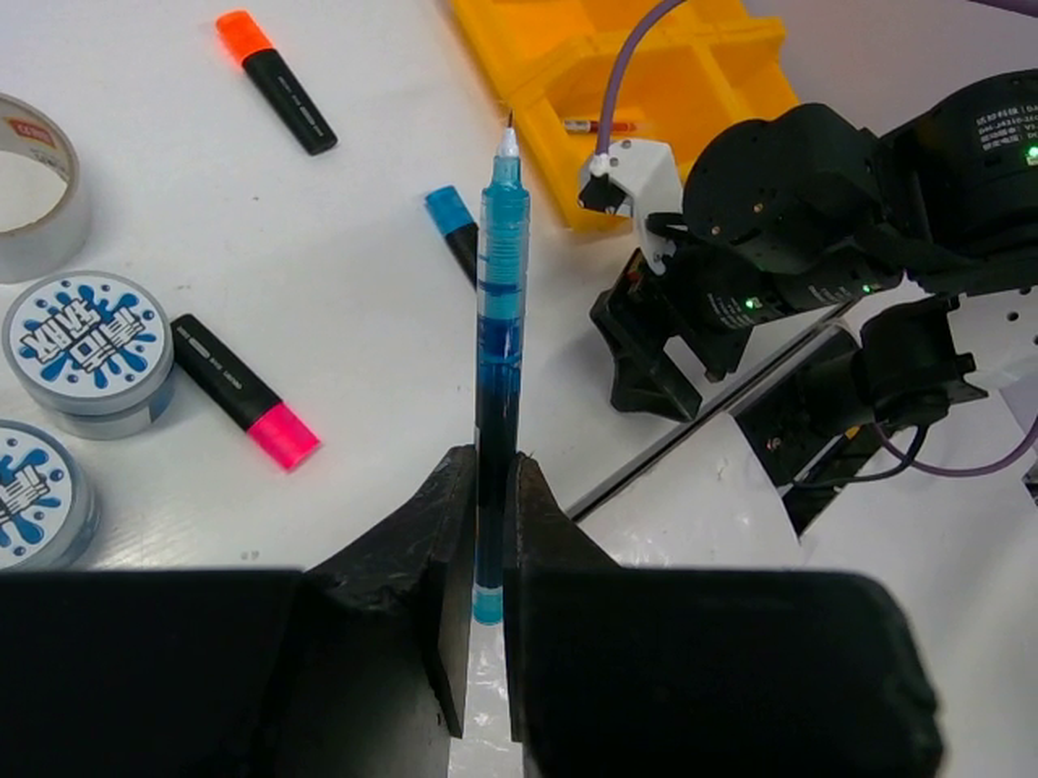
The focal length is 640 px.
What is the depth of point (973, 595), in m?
0.614
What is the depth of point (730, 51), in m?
0.585
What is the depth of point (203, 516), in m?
0.340
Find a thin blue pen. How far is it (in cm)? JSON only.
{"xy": [506, 201], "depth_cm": 11.6}
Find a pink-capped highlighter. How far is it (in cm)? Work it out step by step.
Location: (206, 360)
Edges: (222, 407), (256, 374)
Apparent size = √((256 − 222)² + (407 − 374)²) = 47 px
Actual size ≈ 2.5 cm
Distance = focal length × actual size / apparent size = 640 × 2.5 / 47 = 34.0 cm
